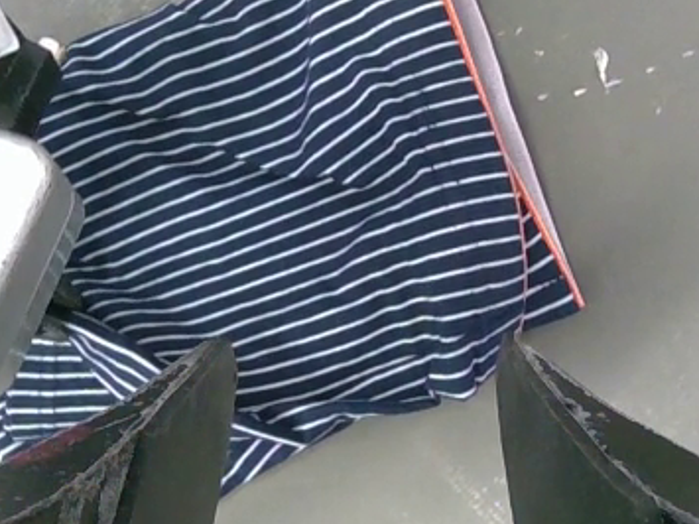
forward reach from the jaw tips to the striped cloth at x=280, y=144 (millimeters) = 117
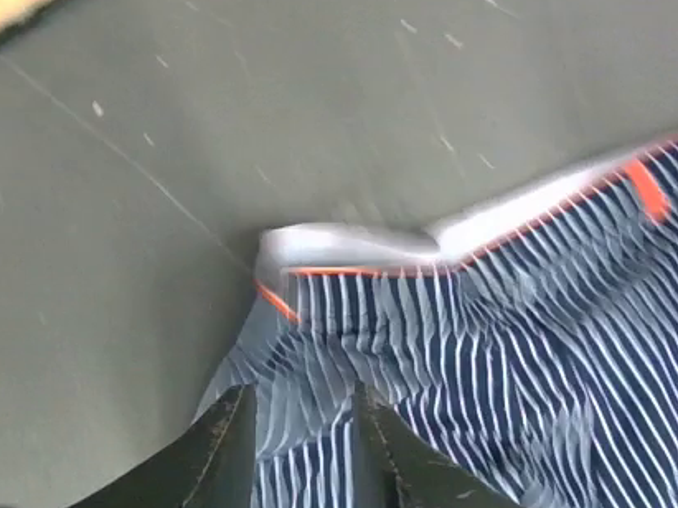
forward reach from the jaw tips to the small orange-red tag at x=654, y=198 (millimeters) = 162
